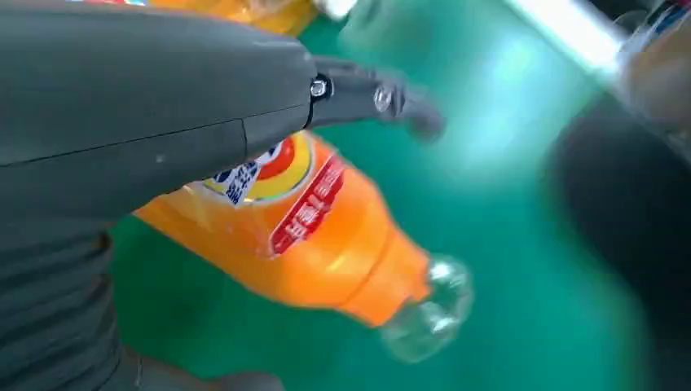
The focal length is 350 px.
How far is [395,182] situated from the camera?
11.08 inches

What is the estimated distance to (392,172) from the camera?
28.5 cm

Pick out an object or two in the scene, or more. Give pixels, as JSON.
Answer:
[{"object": "bottle", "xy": [325, 244]}]

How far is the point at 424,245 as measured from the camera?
0.868 ft

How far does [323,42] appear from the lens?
31.9 cm

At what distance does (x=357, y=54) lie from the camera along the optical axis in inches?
13.11

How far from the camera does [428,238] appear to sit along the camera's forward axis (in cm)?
27.1

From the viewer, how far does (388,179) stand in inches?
10.97

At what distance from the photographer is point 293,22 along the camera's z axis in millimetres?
311
